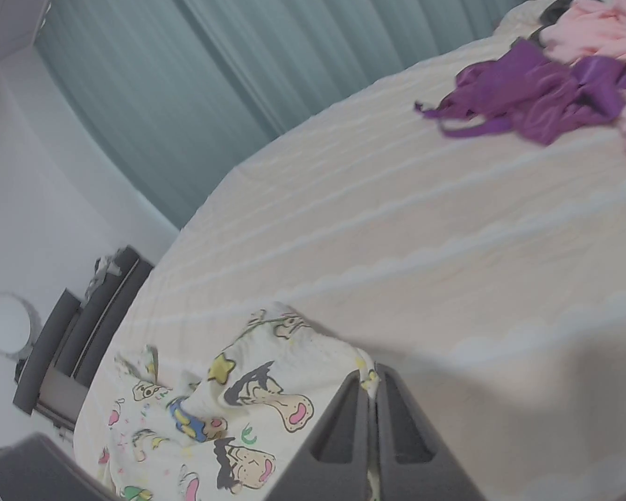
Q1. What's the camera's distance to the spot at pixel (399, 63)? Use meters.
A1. 0.999 meters

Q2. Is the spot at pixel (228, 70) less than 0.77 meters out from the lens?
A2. no

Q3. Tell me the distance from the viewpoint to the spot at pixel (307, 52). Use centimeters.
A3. 108.0 centimeters

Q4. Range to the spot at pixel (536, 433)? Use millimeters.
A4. 61 millimeters

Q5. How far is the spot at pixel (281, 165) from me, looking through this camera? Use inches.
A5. 25.7 inches

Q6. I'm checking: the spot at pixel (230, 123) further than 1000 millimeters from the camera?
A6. yes

